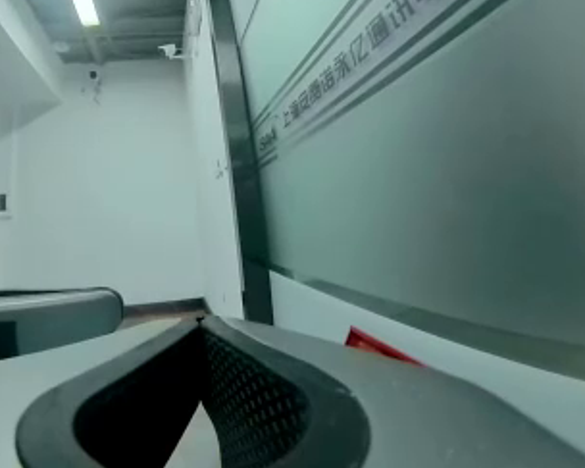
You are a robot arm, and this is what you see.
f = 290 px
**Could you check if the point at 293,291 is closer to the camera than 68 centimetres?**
no

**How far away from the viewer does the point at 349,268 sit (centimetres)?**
roughly 72.1 centimetres

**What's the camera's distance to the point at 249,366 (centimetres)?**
roughly 8.6 centimetres

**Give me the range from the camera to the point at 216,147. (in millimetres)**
roughly 1674 millimetres

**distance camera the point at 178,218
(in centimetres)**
roughly 308.9 centimetres

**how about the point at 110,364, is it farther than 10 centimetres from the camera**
no

